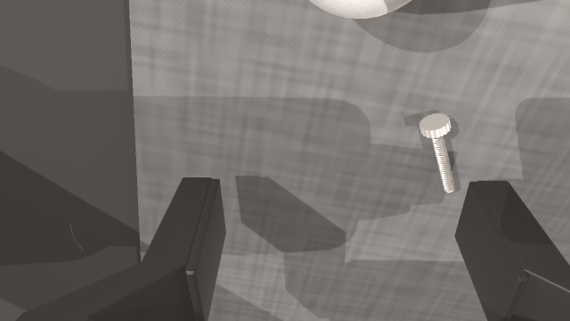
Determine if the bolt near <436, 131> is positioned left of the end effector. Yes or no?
No.
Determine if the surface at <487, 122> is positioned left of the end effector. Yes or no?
No.
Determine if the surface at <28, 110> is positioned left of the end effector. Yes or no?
Yes.
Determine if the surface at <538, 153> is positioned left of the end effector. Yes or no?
No.
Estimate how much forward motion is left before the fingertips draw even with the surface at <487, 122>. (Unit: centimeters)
1.3 centimeters.
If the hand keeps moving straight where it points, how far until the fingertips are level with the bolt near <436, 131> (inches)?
0.2 inches.
